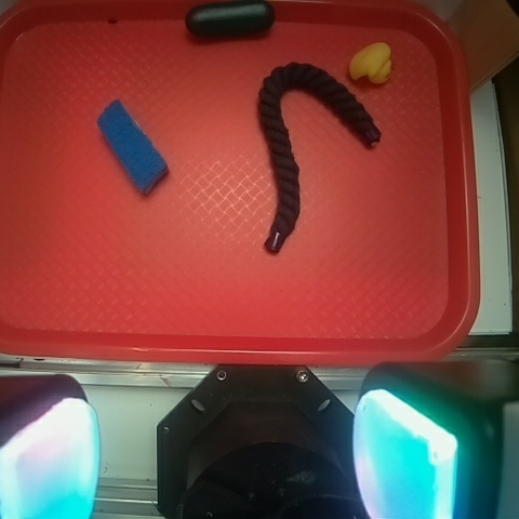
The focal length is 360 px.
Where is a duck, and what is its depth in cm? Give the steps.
Location: (371, 63)
Edge pixels: (349, 63), (391, 63)
Size in the image = 391 - 349 = 42 px
Real size ≈ 3.5 cm
Distance = focal length * real size / size in the image = 360 * 3.5 / 42 = 30.0 cm
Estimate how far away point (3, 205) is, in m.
0.287
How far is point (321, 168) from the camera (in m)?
0.289
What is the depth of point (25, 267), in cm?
28.4
